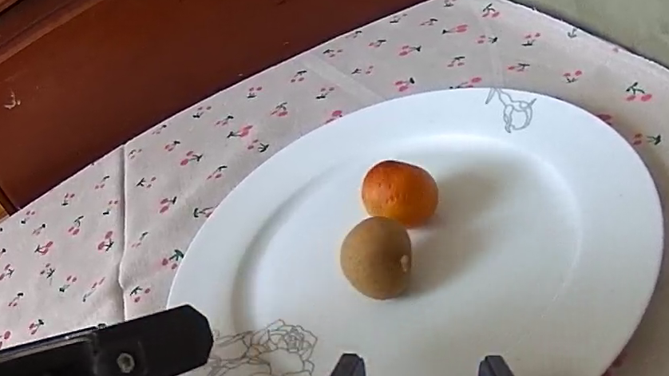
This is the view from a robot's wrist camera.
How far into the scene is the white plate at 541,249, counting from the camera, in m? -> 0.217 metres.
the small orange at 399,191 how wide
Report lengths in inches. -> 1.2 inches.
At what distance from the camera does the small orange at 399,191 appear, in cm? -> 22.6 centimetres.
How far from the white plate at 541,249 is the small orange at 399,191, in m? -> 0.058 metres.
